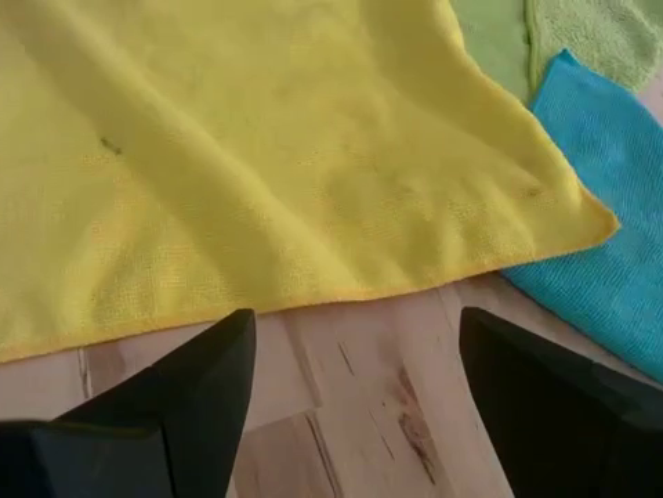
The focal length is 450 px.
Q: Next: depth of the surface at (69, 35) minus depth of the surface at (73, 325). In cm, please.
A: 5.5
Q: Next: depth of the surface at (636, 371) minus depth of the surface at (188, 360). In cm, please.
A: 17.6
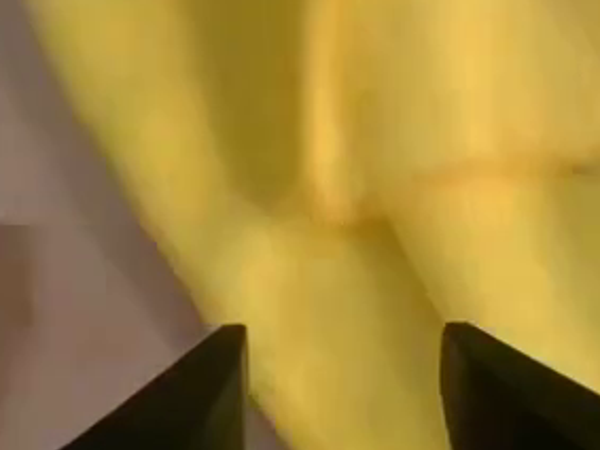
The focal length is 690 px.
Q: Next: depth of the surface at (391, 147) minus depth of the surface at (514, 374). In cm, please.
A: 8.6
